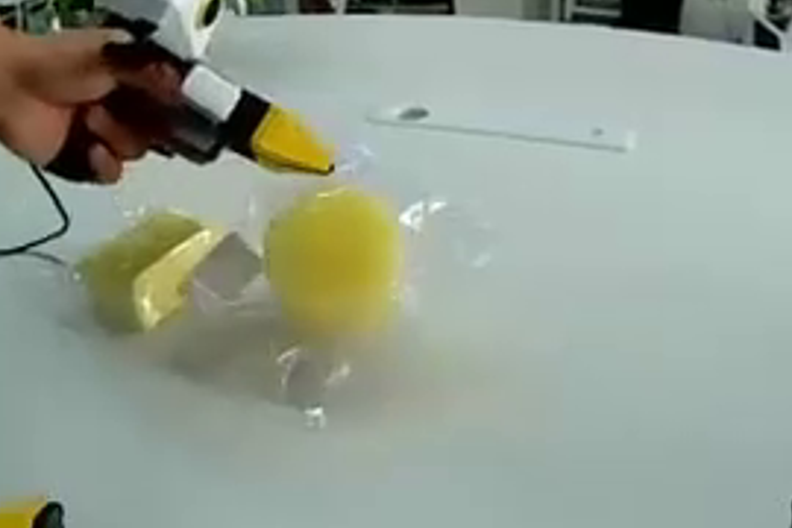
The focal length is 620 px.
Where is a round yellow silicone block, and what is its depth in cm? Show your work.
Pixel: (335, 247)
Opposite edges: (332, 189), (332, 335)
Span in the image = 335 − 189 = 146 px
Physical span ≈ 8.3 cm
Depth = focal length × physical span / span in the image = 620 × 8.3 / 146 = 35.2 cm
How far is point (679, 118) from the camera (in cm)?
66.9
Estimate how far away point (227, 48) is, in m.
1.090
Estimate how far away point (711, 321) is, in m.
0.362
